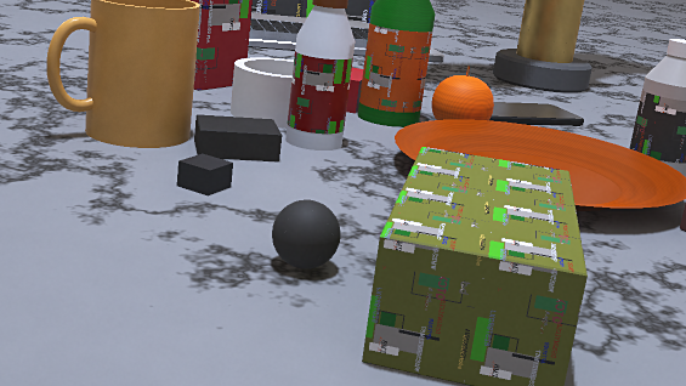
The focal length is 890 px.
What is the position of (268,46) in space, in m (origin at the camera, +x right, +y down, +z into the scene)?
(-0.103, -0.203, 1.219)

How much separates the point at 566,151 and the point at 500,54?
0.405 m

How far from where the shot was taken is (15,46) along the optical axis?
102.7cm

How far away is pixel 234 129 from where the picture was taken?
2.304 ft

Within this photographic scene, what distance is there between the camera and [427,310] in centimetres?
40.7

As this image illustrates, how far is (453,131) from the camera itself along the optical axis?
0.822 meters

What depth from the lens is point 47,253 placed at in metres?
0.492

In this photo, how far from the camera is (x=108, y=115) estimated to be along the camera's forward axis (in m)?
0.696

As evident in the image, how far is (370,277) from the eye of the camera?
20.36 inches

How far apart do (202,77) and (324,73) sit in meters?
0.225

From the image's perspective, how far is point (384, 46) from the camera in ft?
2.801

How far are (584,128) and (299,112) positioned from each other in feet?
1.226

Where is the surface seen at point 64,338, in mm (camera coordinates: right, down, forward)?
(-128, 67, 407)

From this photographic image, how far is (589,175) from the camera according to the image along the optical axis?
775 millimetres

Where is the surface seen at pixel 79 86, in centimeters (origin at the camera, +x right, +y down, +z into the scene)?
(-26.4, -10.6, 87.6)
